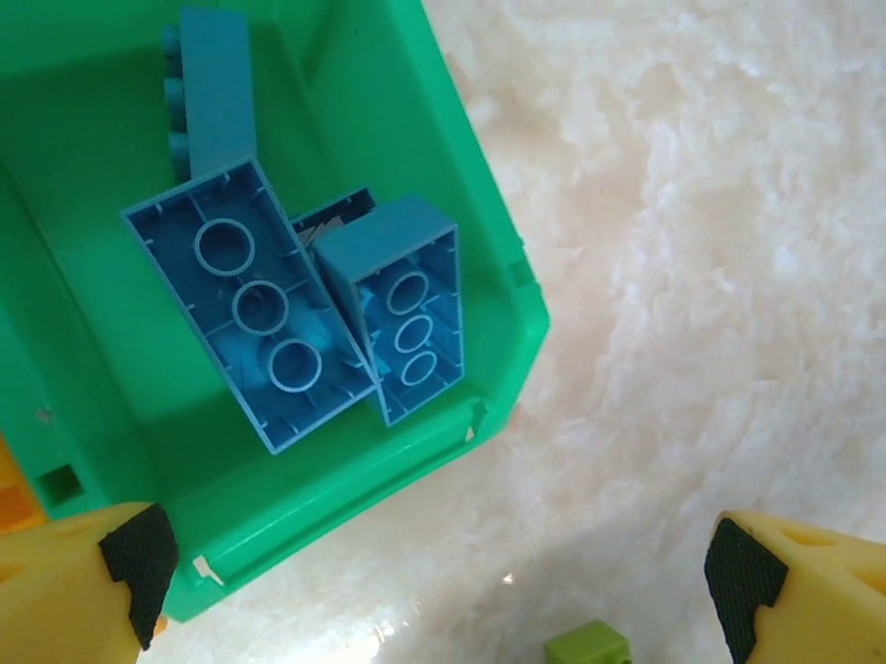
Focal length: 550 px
sideways move needed to align with the blue lego near (216, 235)?
A: 51 millimetres right
B: 51 millimetres left
B

Need the left-right offset of the blue brick near (208, 86) wrt the fingertips.
A: 66 millimetres left
B: 66 millimetres right
A

Looking at the image, is the green container near (72, 269) situated on the gripper's left or right?
A: right
B: left
B

